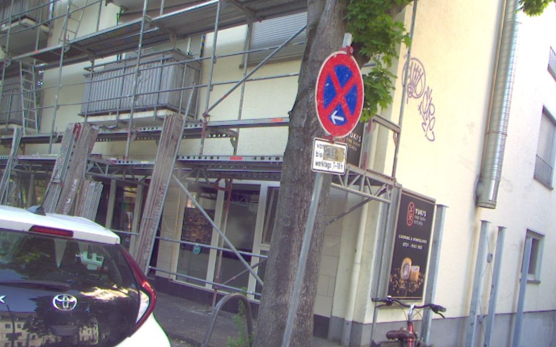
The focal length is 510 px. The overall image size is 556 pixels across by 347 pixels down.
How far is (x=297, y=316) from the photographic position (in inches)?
180

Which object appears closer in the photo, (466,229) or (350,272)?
(350,272)

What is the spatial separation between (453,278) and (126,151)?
24.6 ft

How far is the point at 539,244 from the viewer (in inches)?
566

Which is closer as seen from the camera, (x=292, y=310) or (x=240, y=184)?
(x=292, y=310)

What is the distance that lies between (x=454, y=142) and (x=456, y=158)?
0.29 m

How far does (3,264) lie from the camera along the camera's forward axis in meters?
2.71

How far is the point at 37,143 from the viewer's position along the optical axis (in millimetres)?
13739

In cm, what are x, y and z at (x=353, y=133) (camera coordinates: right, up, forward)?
(57, 29, 390)

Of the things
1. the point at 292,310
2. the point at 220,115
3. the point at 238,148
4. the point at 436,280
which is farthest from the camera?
the point at 220,115

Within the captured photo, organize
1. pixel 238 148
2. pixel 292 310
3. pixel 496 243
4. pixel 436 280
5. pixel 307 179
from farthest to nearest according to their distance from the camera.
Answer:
pixel 496 243
pixel 238 148
pixel 436 280
pixel 307 179
pixel 292 310

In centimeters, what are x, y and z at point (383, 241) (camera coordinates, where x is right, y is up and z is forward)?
(152, -95, 733)

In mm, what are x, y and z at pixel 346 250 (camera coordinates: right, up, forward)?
(1030, -1104, 7576)

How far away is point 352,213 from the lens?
734 cm

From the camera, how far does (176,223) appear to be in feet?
33.6

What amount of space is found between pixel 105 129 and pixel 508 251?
9345 millimetres

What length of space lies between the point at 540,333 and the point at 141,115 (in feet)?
41.6

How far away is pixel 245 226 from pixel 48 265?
8.88 metres

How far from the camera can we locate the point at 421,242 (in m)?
7.80

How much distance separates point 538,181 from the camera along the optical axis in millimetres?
13370

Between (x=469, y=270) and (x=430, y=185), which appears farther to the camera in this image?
(x=469, y=270)

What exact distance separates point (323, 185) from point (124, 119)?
704 centimetres

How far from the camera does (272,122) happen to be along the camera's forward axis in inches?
356
